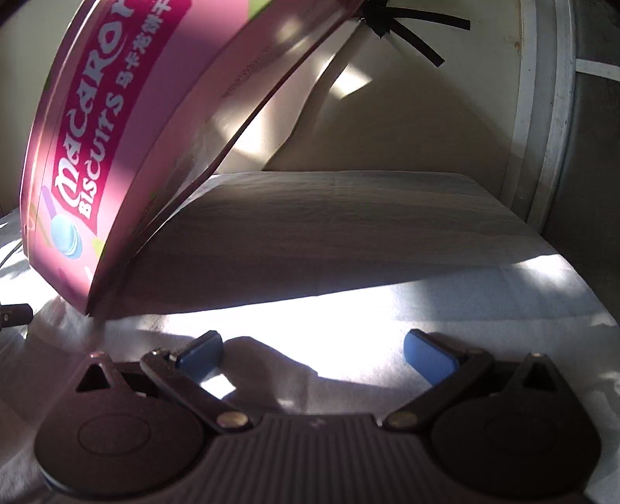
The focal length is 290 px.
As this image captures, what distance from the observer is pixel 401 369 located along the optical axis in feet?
0.424

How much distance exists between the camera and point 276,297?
0.569 feet

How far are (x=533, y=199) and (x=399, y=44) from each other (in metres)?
0.334

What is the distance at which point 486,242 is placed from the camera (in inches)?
9.01

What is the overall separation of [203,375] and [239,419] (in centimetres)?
6.0

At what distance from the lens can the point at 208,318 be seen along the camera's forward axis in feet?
0.519

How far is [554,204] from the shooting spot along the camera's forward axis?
345mm

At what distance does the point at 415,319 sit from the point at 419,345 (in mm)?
46

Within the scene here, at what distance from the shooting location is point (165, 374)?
0.235ft

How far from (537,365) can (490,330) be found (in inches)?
3.30

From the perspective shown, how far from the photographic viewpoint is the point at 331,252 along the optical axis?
0.214 meters

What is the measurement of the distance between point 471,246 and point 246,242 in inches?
7.47

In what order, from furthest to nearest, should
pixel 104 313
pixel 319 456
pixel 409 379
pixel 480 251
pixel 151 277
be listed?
pixel 480 251 > pixel 151 277 > pixel 104 313 > pixel 409 379 > pixel 319 456

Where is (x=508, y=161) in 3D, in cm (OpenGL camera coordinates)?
(33.1, 18.5, -39.3)

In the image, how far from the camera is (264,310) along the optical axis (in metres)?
0.164

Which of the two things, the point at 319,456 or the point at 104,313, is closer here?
the point at 319,456

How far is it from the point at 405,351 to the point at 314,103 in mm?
369

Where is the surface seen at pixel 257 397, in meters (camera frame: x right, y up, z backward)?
(-0.027, -0.058, -0.118)

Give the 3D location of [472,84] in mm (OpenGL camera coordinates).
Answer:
(239, 283, -331)

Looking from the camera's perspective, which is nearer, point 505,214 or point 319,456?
point 319,456

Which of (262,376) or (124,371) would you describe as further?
(262,376)

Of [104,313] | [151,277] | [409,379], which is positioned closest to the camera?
[409,379]

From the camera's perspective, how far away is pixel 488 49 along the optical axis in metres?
0.288
